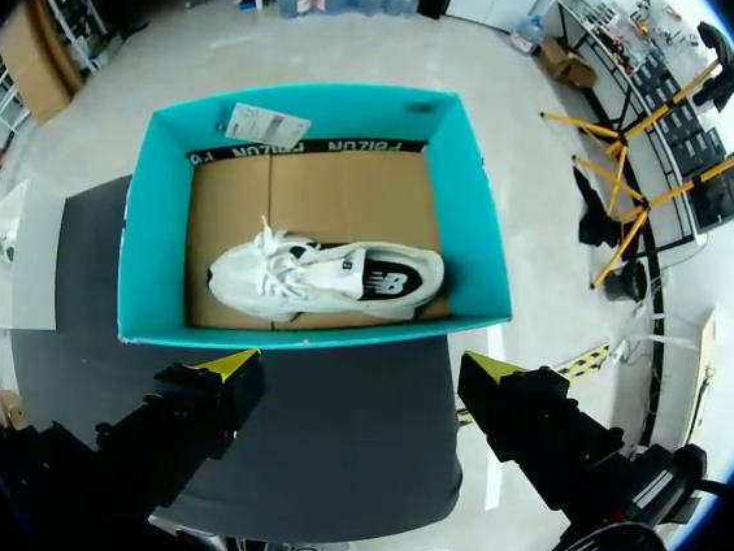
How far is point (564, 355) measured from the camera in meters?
1.25

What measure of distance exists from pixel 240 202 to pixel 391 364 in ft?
1.07

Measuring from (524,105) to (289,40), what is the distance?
1.78 meters

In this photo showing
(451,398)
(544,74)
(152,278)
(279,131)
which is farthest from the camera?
(544,74)

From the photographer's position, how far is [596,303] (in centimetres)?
132.8

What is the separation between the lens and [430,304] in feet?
1.25

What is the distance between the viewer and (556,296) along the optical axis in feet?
4.24

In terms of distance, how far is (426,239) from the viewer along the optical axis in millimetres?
402

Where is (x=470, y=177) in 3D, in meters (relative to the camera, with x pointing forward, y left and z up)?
(0.296, -0.124, 0.115)

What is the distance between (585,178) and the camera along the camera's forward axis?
144.9cm

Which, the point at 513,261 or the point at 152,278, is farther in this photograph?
the point at 513,261

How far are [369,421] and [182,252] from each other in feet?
1.21

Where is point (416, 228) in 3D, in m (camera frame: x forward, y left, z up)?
(0.403, -0.074, 0.070)

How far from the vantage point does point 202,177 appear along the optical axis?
37.2 cm

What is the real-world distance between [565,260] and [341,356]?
61.84 inches

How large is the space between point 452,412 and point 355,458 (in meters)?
0.16

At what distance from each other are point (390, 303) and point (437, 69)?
1890 mm

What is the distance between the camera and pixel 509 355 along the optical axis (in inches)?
47.81

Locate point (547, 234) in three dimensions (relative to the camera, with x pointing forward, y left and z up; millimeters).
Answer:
(1345, -1054, 222)

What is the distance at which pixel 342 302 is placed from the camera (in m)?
0.27

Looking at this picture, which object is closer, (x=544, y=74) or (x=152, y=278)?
(x=152, y=278)

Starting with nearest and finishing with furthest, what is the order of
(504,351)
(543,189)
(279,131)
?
(279,131)
(504,351)
(543,189)

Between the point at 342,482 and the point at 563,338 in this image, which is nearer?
the point at 342,482
